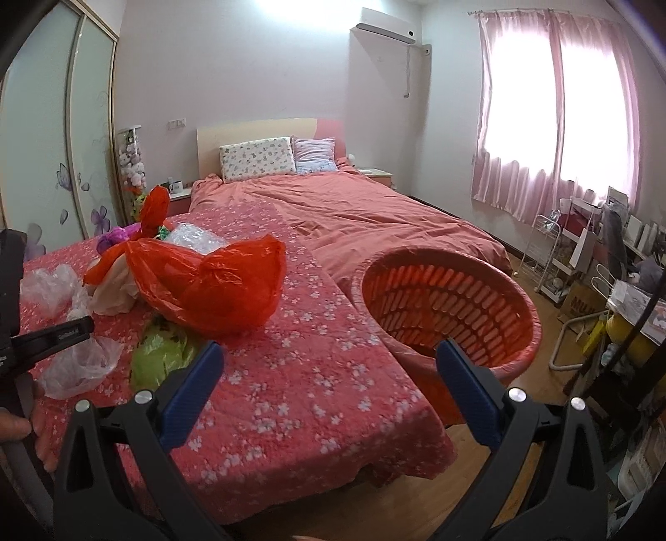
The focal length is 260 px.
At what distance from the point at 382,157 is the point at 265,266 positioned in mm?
3042

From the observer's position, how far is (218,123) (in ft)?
6.37

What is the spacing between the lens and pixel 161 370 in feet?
0.52

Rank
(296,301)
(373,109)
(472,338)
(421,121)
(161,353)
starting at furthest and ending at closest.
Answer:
(421,121), (373,109), (472,338), (296,301), (161,353)

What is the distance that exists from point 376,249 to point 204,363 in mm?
841

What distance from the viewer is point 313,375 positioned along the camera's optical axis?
196mm

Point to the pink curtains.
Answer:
(554,125)

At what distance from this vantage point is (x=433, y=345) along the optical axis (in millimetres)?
493

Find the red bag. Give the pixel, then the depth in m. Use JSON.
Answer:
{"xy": [217, 287], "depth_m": 0.205}

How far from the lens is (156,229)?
0.27 meters

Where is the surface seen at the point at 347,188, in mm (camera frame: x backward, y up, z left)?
(-1813, 618, -118)

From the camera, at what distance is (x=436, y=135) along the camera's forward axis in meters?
2.59

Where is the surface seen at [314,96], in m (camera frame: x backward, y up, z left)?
(-2.172, 1.804, 0.172)

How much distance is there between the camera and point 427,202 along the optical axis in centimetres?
300.4

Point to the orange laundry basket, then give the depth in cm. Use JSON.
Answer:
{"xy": [450, 300], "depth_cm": 44.5}

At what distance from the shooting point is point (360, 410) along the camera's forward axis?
0.17 m

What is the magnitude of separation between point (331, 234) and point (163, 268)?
2.856ft

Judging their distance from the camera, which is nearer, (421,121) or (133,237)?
(133,237)

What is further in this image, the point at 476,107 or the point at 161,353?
the point at 476,107

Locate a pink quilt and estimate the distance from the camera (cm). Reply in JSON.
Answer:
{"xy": [366, 208], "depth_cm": 142.4}

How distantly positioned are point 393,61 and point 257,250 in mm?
3297

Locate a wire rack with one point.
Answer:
(558,250)
